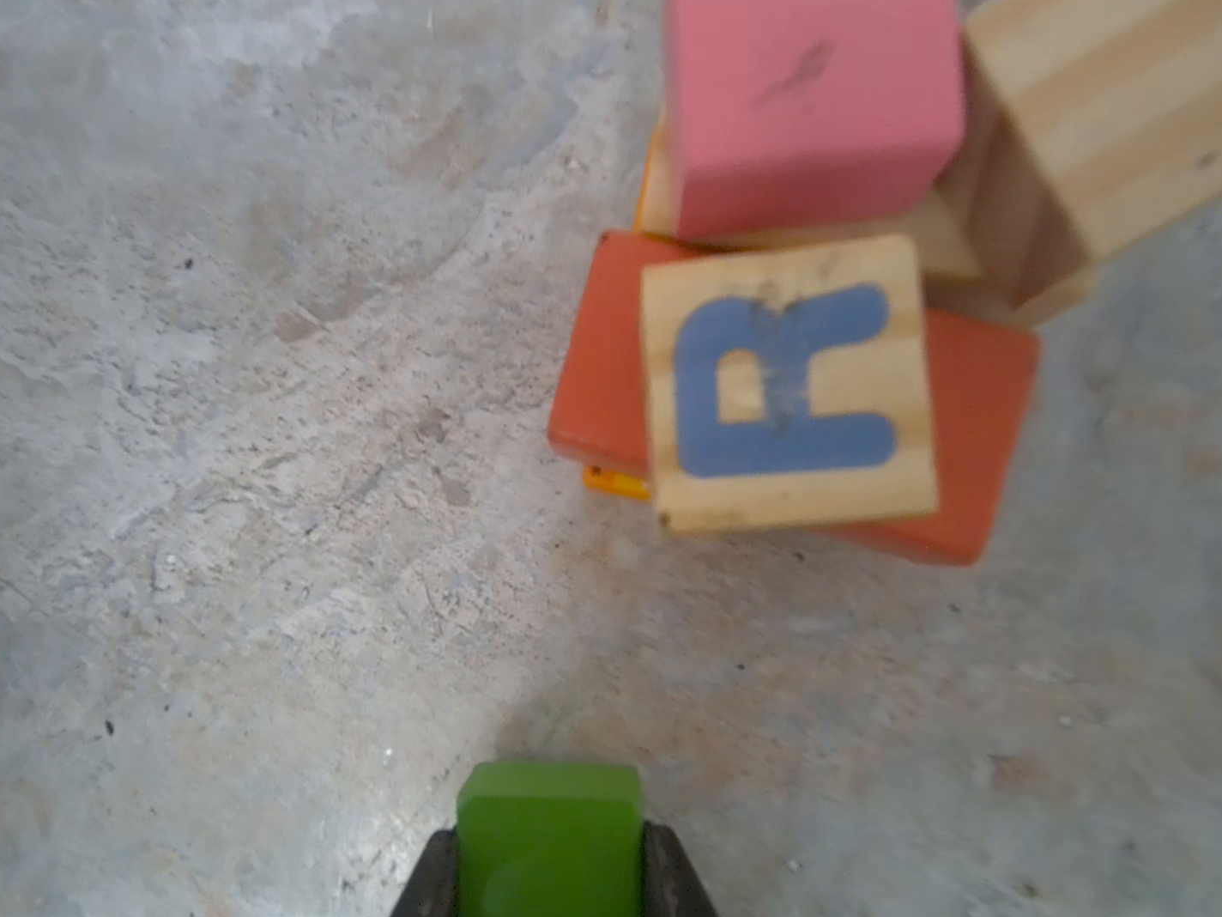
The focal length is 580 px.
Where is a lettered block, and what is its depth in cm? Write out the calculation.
Location: (780, 340)
Edges: (647, 399), (926, 374)
Size in pixels = √((926 − 647)² + (399 − 374)²) = 280 px
Actual size ≈ 3.0 cm
Distance = focal length × actual size / size in pixels = 580 × 3.0 / 280 = 6.2 cm
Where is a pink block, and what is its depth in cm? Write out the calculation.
Location: (808, 69)
Edges: (669, 108), (962, 89)
Size in pixels = √((962 − 669)² + (108 − 89)²) = 294 px
Actual size ≈ 3.1 cm
Distance = focal length × actual size / size in pixels = 580 × 3.1 / 294 = 6.1 cm
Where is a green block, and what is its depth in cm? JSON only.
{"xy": [545, 820], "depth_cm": 8.8}
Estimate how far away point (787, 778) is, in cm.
10.6
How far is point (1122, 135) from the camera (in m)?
0.06
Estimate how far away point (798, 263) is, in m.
0.06
